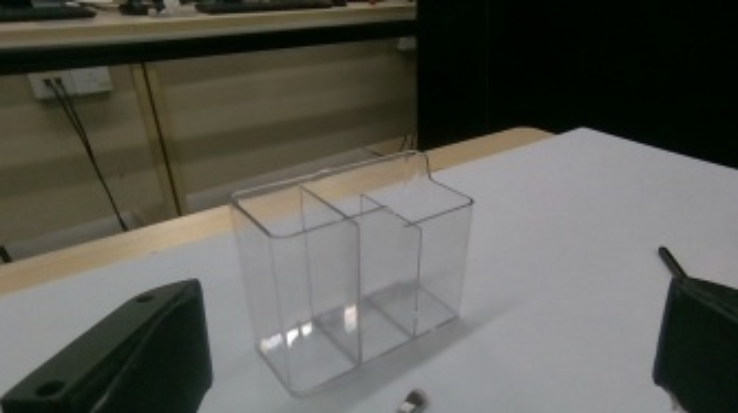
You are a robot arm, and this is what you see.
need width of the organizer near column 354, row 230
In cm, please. About 13.1 centimeters.
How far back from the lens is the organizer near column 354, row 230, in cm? About 23.2 centimeters.
